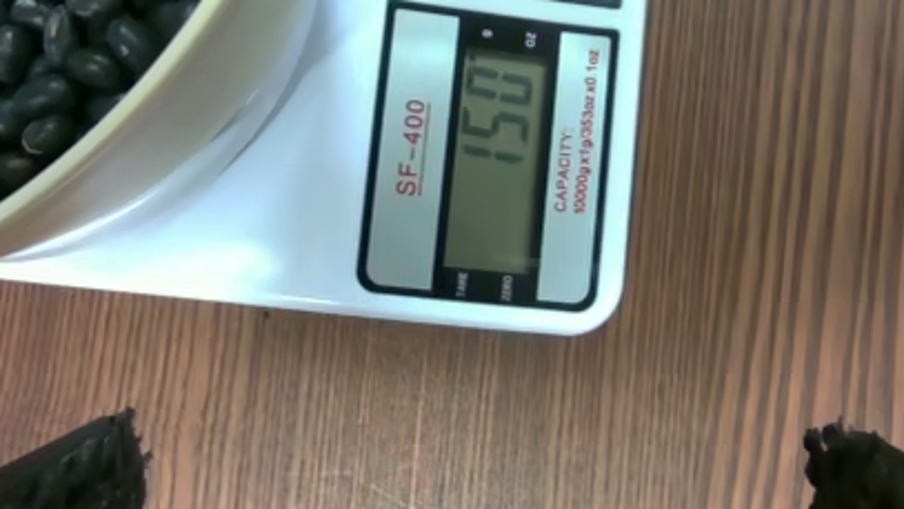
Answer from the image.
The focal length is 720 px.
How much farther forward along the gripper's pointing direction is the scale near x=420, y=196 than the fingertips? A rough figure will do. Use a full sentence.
The approach-axis offset between the TCP and the scale near x=420, y=196 is 8 cm.
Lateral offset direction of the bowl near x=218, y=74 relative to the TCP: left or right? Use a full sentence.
Horizontally, the bowl near x=218, y=74 is offset from the gripper to the left.
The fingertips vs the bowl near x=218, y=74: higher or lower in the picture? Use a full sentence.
In the picture, the fingertips appear lower than the bowl near x=218, y=74.
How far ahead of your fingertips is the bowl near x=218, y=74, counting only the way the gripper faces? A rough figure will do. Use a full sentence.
Counting only the direction the gripper points, the bowl near x=218, y=74 is ahead of the jaw tips by 3 cm.
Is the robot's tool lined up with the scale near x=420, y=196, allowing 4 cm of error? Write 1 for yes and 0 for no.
1
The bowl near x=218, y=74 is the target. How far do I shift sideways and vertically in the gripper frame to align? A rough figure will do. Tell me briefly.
Shift 4 cm left and 4 cm up.
